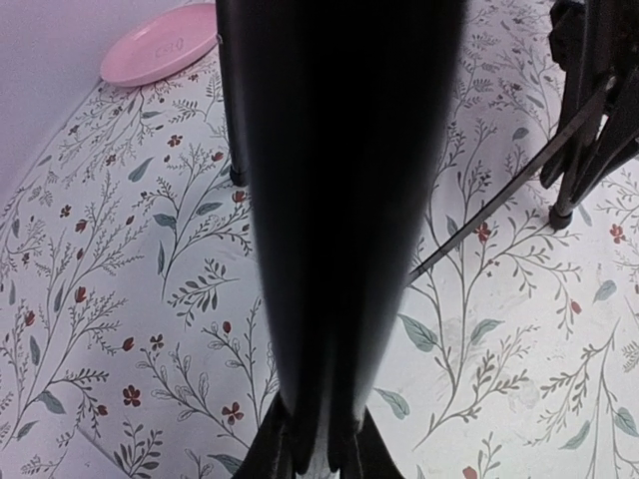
what depth is the point at column 148, row 353 at
(Unit: cm) A rough figure will do. Answer: 21 centimetres
Tell me if the point at column 499, row 295 is farther away than the point at column 237, row 182. (Y/N) Answer: N
Need the farther of the point at column 594, row 269 and the point at column 200, row 35 from the camera. Answer: The point at column 200, row 35
From this vantage point, how far off is the point at column 224, row 329 in cm? A rough figure will do. Answer: 22 centimetres
camera to the point at column 478, row 263 distance pls
(Unit: cm) A rough figure will do. Answer: 21 centimetres
